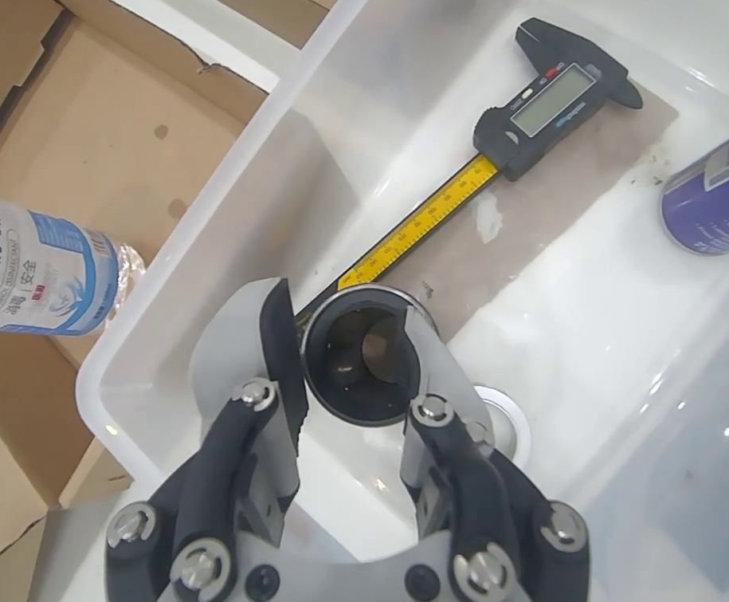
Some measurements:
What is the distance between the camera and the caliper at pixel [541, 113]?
18.5 cm
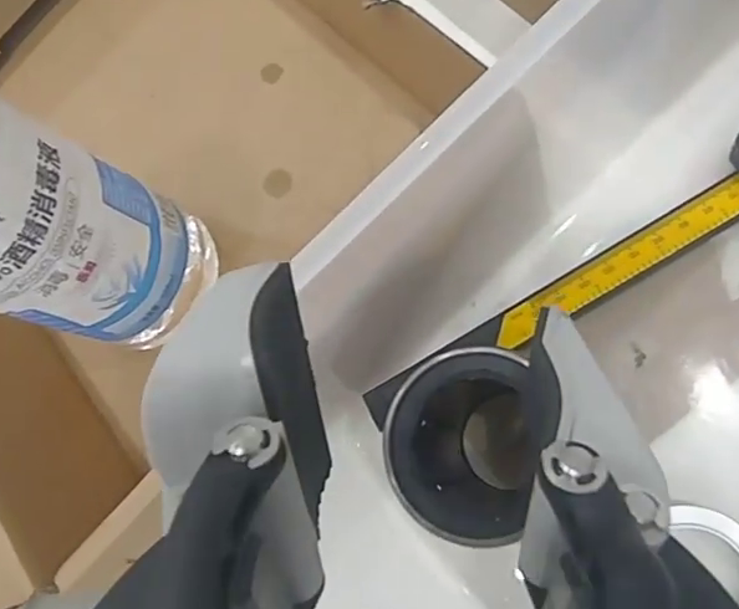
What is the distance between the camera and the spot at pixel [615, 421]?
10.2 cm
